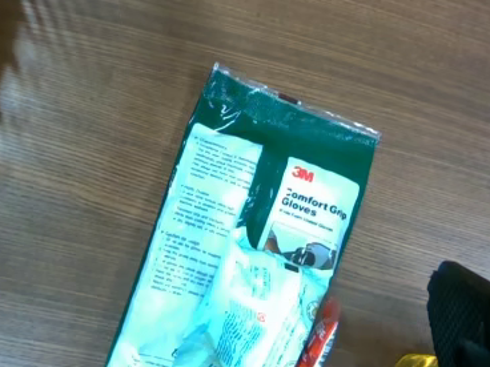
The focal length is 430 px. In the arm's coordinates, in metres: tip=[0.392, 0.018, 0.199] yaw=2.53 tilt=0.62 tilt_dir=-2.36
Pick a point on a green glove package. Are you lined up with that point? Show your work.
Green glove package: at (266, 186)
Going straight down, the gripper lands at: (167, 230)
Error right in the picture ≈ 0.068 m
Error up in the picture ≈ 0.030 m
Picture right, in the arm's axes = (cos(yaw), sin(yaw)) = (cos(2.53), sin(2.53)) = (-0.819, 0.574)
Picture up, in the arm's axes = (-sin(yaw), cos(yaw)) = (-0.574, -0.819)
Move = error right × picture right + error up × picture up = 0.068 × (-0.819, 0.574) + 0.030 × (-0.574, -0.819) = (-0.073, 0.014) m
New position = tip + move = (0.392, 0.018) + (-0.073, 0.014) = (0.319, 0.032) m
Length of the move = √((-0.073)² + 0.014²) = 0.074 m
Lined up (within 0.02 m)? 0.074 ≥ 0.02, so no
